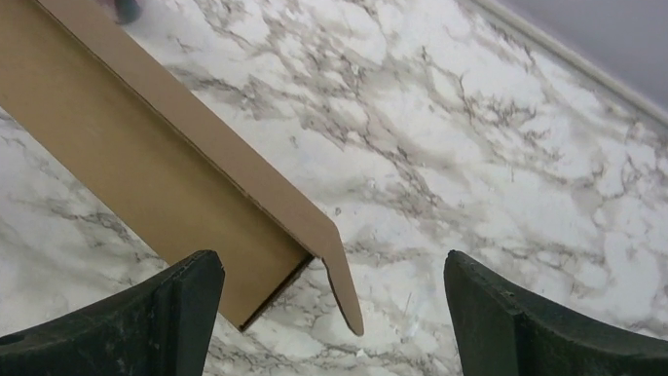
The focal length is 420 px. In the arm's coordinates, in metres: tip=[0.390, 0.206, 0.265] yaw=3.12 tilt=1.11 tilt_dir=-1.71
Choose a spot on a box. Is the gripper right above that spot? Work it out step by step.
Box: at (147, 147)
Going straight down, the gripper lands at: (309, 272)
Gap right in the image: about -0.080 m
Gap up in the image: about 0.059 m
Image right, in the arm's axes = (cos(yaw), sin(yaw)) = (cos(3.12), sin(3.12)) = (-1.000, 0.022)
Image up, in the arm's axes = (-sin(yaw), cos(yaw)) = (-0.022, -1.000)
Move = gap right * image right + gap up * image up = -0.080 * (-1.000, 0.022) + 0.059 * (-0.022, -1.000) = (0.079, -0.061) m
New position = tip + move = (0.390, 0.206) + (0.079, -0.061) = (0.469, 0.145) m
Length of the move = sqrt(0.079^2 + (-0.061)^2) = 0.100 m
Lined up (within 0.02 m)? 0.100 >= 0.02, so no
